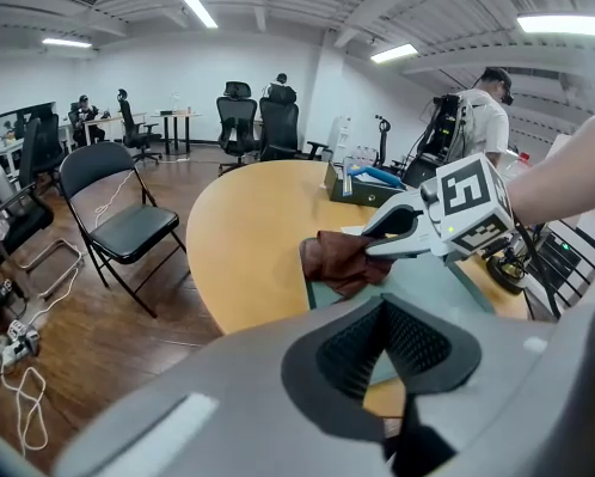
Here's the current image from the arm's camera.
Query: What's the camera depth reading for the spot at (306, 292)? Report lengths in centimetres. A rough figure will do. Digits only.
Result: 25
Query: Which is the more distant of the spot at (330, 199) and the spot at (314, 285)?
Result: spot at (330, 199)
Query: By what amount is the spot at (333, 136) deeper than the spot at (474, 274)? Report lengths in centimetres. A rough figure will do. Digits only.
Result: 321
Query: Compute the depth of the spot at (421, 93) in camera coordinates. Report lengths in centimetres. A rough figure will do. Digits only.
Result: 296
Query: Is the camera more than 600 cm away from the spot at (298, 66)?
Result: No
